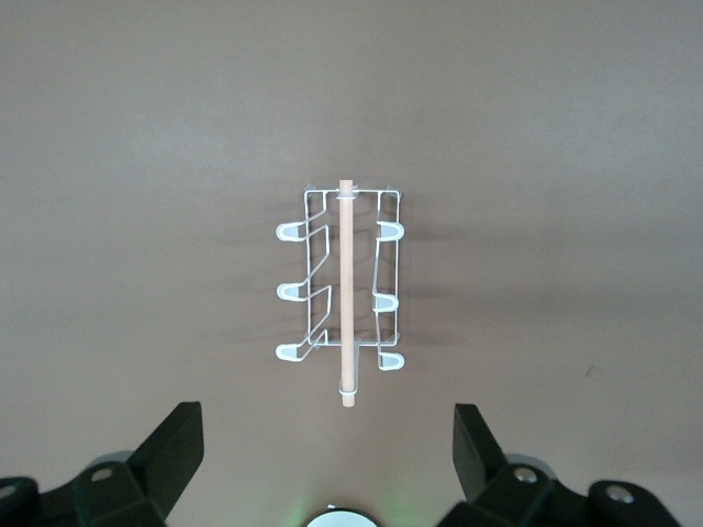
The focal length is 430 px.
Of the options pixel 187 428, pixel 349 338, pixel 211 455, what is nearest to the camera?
pixel 187 428

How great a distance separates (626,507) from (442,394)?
591mm

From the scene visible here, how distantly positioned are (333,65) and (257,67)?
103 millimetres

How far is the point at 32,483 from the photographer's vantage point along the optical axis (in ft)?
0.329

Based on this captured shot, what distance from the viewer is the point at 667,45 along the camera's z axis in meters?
0.551

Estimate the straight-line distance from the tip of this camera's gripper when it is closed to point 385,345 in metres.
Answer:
0.481

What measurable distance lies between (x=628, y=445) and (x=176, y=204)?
0.787 meters

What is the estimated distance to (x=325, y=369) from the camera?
0.659 m

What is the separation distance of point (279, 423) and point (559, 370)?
44.4 cm

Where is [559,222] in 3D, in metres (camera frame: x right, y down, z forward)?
(0.290, -0.065, 0.601)

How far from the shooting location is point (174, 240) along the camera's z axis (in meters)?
0.627

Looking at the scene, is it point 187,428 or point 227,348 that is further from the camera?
point 227,348

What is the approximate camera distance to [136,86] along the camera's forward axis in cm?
58.5

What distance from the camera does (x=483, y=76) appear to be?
566 millimetres

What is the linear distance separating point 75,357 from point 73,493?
0.690 meters

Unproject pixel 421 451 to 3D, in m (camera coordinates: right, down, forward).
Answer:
(0.106, 0.295, 0.681)

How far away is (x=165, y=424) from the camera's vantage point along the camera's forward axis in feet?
0.434

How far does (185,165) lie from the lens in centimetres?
60.4

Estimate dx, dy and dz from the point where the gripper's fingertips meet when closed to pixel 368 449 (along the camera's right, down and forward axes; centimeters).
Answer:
(3.2, 23.0, 51.9)

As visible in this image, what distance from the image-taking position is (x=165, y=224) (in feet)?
2.043

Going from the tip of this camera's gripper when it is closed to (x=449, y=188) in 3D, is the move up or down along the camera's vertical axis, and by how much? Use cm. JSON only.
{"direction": "up", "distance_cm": 17.4}

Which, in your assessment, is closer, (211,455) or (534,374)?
(534,374)

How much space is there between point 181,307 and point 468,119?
50.0 cm

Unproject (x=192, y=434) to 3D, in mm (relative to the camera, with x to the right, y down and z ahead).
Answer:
(-55, 56, 144)

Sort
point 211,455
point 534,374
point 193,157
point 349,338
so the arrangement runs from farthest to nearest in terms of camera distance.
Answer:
1. point 211,455
2. point 534,374
3. point 193,157
4. point 349,338

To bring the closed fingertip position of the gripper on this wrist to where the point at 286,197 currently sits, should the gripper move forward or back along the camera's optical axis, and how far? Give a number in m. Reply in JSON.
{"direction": "forward", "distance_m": 0.444}

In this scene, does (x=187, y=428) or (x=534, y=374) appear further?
(x=534, y=374)
